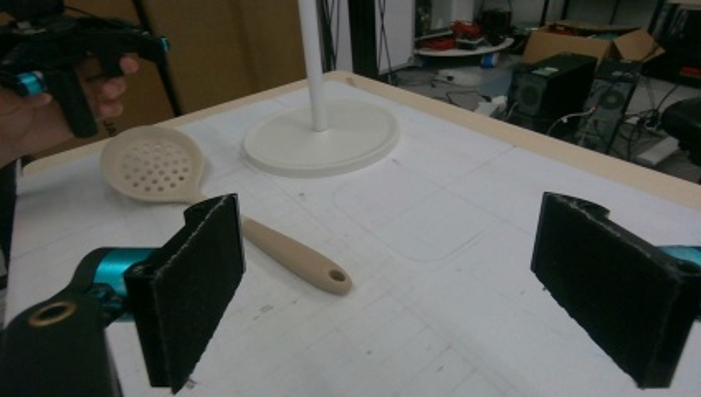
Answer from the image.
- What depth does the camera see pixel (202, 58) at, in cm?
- 155.5 cm
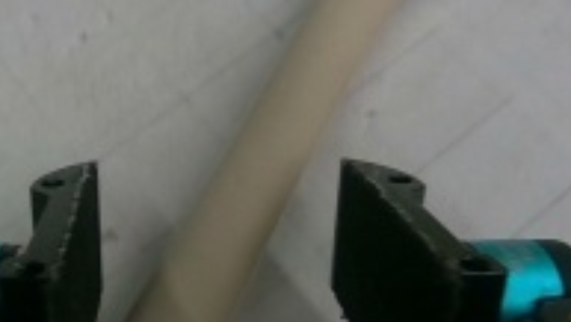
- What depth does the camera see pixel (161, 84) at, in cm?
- 12.5 cm
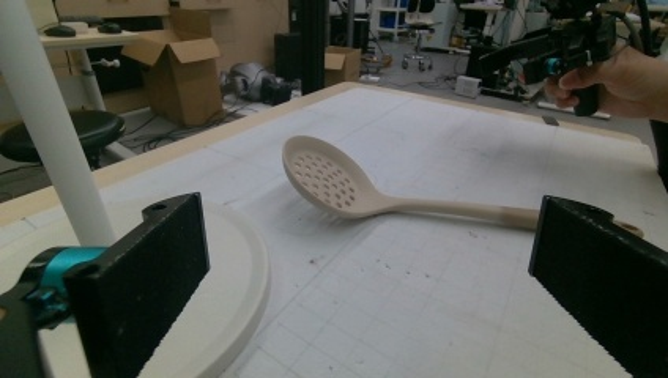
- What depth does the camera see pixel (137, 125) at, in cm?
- 221.0 cm
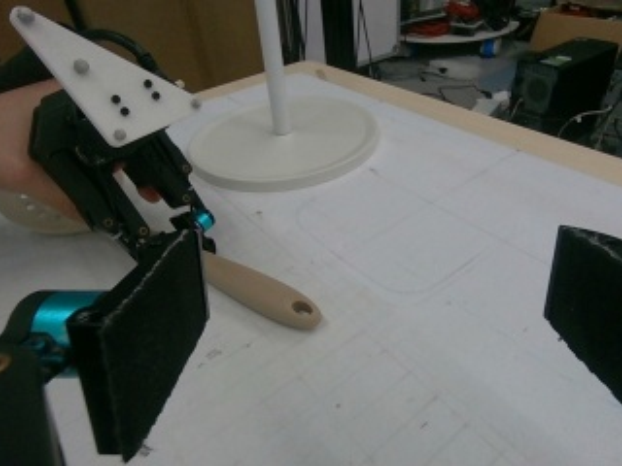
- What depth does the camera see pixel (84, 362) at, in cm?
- 6.2 cm
